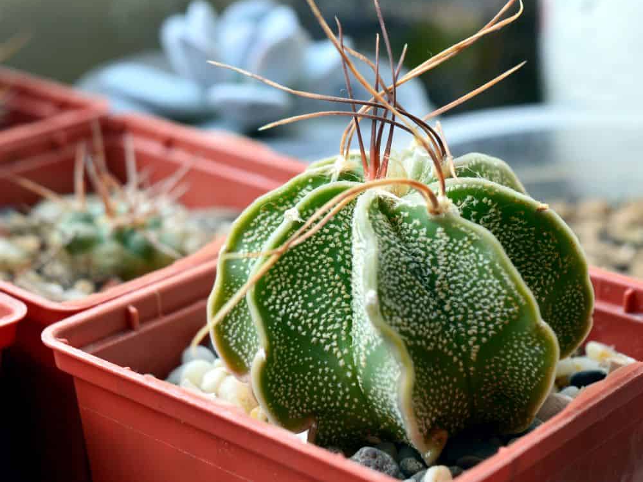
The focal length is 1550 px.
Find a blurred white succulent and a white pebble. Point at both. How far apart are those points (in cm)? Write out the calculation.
Blurred white succulent: at (220, 87), depth ≈ 35.3 cm
White pebble: at (606, 354), depth ≈ 23.4 cm
Difference in the image plane ≈ 8.5 cm
Depth difference = 35.3 - 23.4 = 11.9 cm
Total distance = sqrt(difference in the image plane^2 + depth difference^2) = sqrt(8.5^2 + 11.9^2) = 14.6 cm
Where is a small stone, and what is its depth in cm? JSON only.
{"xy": [377, 461], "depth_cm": 20.2}
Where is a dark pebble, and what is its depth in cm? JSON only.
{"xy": [470, 446], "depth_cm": 20.9}
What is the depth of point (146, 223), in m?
0.28
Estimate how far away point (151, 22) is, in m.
0.47
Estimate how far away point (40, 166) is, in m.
0.33
